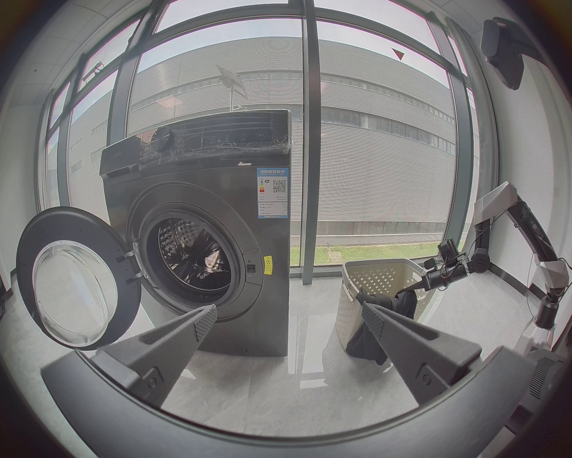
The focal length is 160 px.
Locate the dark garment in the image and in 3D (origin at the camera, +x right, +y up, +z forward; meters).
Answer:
(365,342), at (0.262, -0.373, 0.404)

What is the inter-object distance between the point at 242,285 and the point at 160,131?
45.3 cm

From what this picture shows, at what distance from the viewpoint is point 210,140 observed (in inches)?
11.07

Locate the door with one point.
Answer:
[74,280]

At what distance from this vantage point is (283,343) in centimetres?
50.7

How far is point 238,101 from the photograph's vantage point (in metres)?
0.78

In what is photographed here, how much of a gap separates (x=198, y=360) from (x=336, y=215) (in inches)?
43.50

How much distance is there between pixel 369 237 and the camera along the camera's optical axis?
1087 millimetres

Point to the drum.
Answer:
[190, 253]

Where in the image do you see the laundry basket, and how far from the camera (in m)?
(381, 278), 0.671 m

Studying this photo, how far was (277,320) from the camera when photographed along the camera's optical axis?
457mm

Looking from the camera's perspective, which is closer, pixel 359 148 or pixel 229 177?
pixel 229 177

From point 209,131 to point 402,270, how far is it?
3.012 feet

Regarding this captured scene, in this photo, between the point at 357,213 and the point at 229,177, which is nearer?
the point at 229,177

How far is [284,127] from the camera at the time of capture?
0.28 metres

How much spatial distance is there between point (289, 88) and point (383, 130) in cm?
66.6

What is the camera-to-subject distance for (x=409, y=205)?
101.3 cm

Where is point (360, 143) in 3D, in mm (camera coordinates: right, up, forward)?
(475, 540, 850)

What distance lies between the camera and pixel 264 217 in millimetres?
346

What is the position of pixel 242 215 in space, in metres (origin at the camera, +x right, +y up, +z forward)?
(-0.096, 0.030, 0.343)

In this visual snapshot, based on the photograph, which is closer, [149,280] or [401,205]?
[149,280]
